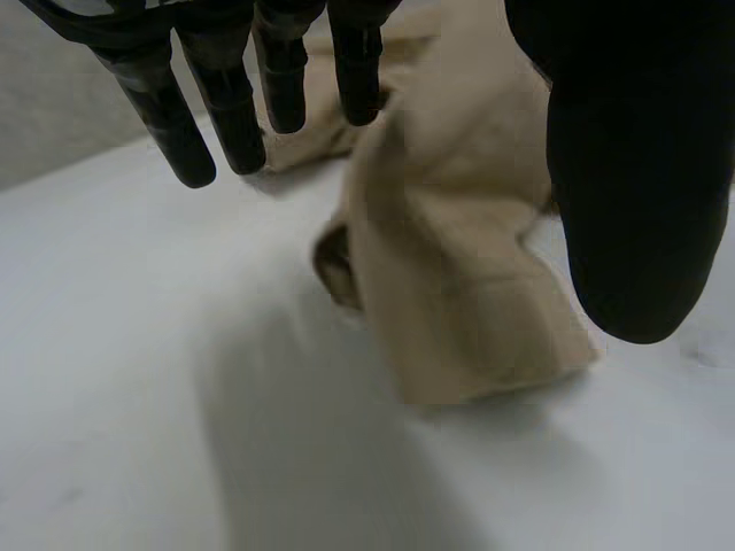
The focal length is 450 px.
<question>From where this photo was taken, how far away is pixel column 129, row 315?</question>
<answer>410 mm</answer>
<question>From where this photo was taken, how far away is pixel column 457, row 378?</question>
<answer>303 mm</answer>
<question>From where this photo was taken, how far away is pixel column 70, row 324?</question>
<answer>406 mm</answer>
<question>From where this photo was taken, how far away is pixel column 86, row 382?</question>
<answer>361 mm</answer>
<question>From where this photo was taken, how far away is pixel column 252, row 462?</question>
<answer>308 mm</answer>
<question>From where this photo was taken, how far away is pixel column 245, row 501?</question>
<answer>290 mm</answer>
